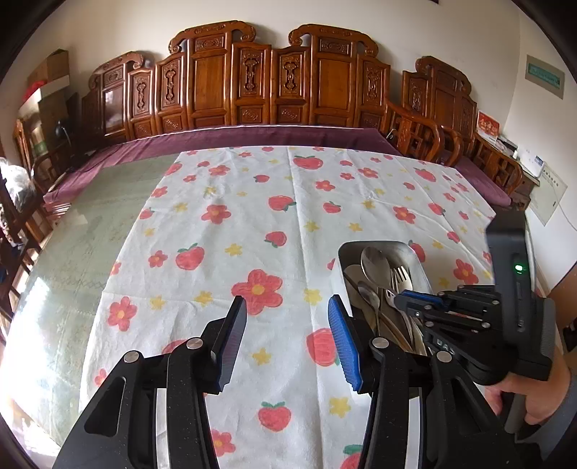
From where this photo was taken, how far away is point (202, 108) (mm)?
The depth is 1029 mm.
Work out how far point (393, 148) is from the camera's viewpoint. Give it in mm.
About 958 mm from the camera.
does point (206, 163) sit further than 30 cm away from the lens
Yep
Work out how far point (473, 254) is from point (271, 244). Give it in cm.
About 43.2 cm, straight-line.
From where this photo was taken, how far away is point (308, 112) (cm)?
I'd estimate 108.5 cm.
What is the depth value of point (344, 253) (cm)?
That's 28.7 cm.
